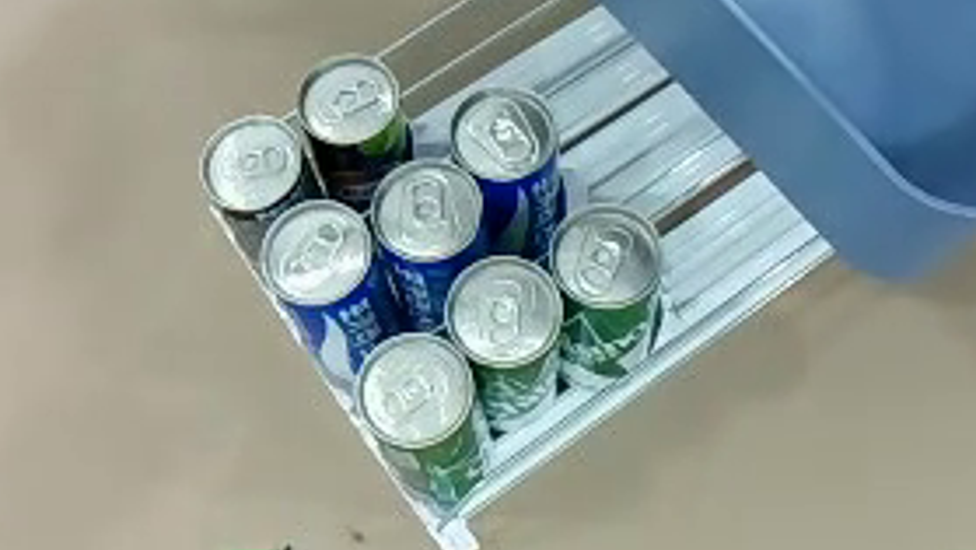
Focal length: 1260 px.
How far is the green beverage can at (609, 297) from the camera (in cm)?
55.7
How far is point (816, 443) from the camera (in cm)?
67.6
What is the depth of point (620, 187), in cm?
72.9
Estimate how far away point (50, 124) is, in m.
0.751
